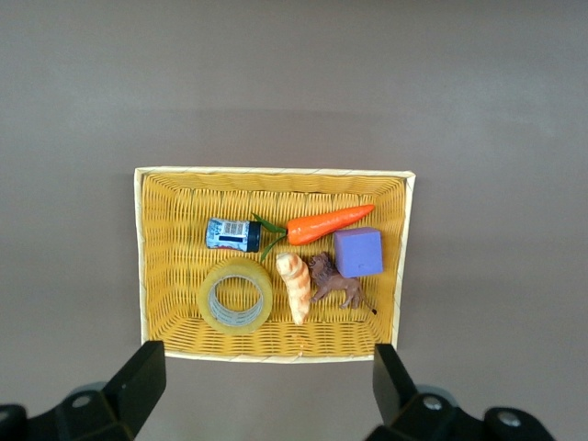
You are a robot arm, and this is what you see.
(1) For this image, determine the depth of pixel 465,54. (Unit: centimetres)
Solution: Around 52.5 cm.
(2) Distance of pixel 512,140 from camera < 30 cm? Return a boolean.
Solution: False
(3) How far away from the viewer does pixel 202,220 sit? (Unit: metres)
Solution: Around 0.548 m.
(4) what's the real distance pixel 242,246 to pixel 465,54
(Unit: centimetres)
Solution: Around 43.7 cm.
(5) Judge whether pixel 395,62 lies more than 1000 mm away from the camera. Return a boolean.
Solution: False
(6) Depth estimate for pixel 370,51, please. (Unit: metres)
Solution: Around 0.520 m.
